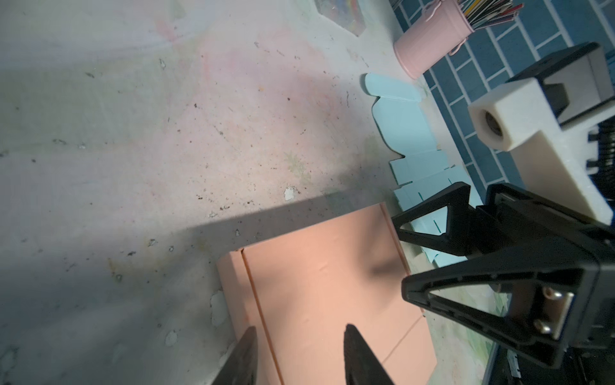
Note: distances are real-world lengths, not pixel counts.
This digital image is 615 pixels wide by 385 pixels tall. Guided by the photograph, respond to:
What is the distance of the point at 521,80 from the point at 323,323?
166mm

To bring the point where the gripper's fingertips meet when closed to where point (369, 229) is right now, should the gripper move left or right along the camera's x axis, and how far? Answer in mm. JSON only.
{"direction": "right", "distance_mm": 59}

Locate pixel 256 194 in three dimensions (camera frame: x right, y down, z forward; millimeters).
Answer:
(-36, -12, 182)

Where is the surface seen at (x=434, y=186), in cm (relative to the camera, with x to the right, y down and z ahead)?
(24.5, -4.0, 39.0)

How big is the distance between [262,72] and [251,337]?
0.761ft

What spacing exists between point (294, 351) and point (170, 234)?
10.1cm

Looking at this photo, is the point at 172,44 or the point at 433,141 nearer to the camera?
the point at 172,44

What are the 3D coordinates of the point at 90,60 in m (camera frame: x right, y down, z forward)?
(-0.137, -0.093, 0.143)

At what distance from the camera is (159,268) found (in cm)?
13.1

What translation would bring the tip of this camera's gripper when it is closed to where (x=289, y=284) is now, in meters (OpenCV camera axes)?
(-0.005, -0.011, 0.030)

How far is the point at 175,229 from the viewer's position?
0.142 m

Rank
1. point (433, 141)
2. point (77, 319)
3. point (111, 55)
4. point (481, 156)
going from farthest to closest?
point (481, 156), point (433, 141), point (111, 55), point (77, 319)

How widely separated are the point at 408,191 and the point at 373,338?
23.6 centimetres

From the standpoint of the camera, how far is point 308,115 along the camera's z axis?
0.250 meters

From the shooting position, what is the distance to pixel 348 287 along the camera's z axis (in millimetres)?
149

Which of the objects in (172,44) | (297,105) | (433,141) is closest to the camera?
(172,44)

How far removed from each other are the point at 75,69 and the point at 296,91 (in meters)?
0.185

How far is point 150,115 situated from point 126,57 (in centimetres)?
4.5

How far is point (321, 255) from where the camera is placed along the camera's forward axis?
143 millimetres

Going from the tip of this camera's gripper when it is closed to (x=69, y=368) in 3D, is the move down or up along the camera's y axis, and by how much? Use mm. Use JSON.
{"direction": "down", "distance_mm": 18}

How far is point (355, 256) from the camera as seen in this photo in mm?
161

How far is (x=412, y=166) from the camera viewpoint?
361 mm

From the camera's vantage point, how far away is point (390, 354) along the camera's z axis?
158 millimetres

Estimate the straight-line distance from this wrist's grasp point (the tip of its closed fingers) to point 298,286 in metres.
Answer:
0.034

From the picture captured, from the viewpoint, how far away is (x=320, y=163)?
0.237 metres

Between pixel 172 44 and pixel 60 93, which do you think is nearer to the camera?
pixel 60 93

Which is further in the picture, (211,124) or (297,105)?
(297,105)
